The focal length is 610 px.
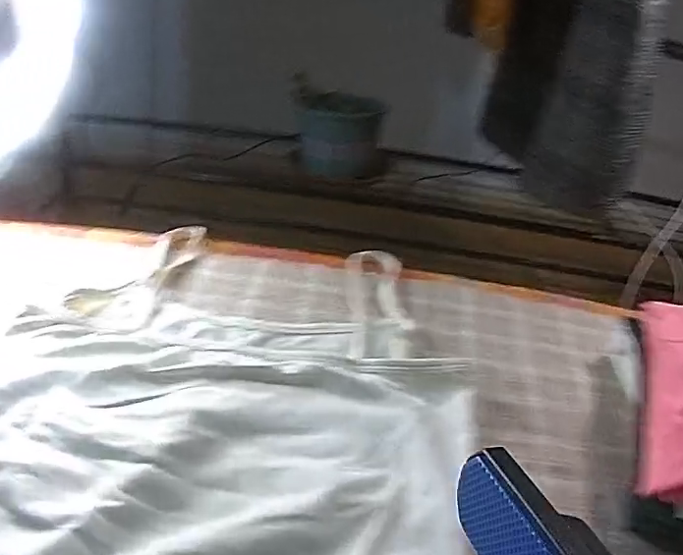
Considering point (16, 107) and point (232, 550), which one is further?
point (16, 107)

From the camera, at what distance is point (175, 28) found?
1391mm

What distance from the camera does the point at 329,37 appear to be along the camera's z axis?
54.34 inches

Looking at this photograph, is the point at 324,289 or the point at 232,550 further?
the point at 324,289

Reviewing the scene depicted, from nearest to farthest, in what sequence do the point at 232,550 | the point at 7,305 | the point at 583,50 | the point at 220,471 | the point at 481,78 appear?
the point at 232,550
the point at 220,471
the point at 7,305
the point at 583,50
the point at 481,78

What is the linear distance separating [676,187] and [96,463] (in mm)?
1627

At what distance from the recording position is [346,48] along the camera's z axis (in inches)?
54.77

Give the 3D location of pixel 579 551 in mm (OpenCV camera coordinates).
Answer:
(38, 41, 81)

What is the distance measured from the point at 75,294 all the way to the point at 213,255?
0.137 metres

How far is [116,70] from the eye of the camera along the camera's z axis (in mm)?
1449

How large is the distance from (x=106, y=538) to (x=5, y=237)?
38.2 cm

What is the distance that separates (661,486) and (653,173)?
1.410 meters

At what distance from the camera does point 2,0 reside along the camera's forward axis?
0.477 metres

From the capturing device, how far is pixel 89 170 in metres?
0.949

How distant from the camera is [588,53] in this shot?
2.144 ft

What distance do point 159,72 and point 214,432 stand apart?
1.309 m

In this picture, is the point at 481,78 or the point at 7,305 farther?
the point at 481,78

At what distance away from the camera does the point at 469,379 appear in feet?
1.467

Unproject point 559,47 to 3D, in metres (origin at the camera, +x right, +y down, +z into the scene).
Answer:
(0.302, -0.295, 0.728)

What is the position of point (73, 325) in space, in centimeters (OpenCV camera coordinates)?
(-20.6, 3.8, 43.4)

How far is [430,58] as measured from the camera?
1374 millimetres

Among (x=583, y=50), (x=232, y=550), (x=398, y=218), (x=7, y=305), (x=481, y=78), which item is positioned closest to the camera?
(x=232, y=550)

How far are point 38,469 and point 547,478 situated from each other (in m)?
0.322
